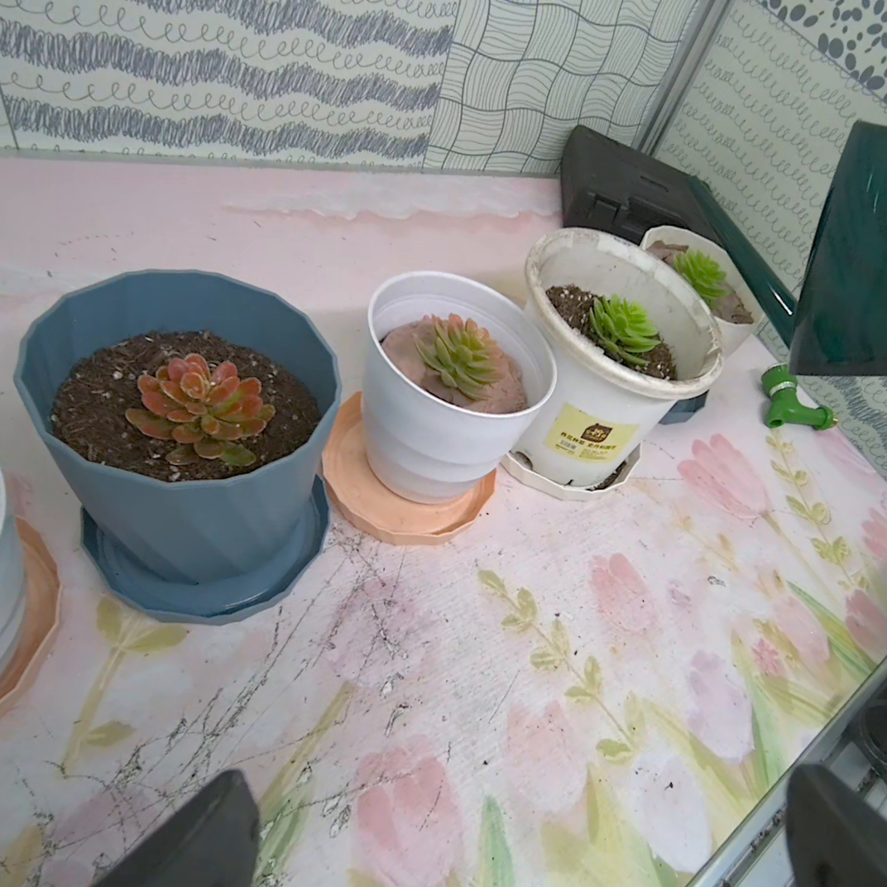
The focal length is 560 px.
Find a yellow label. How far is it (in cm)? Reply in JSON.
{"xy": [590, 439], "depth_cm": 43.6}
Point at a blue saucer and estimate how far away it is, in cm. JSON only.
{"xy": [220, 601], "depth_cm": 33.4}
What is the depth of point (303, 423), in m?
0.33
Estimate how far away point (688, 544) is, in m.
0.51
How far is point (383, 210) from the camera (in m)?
0.62
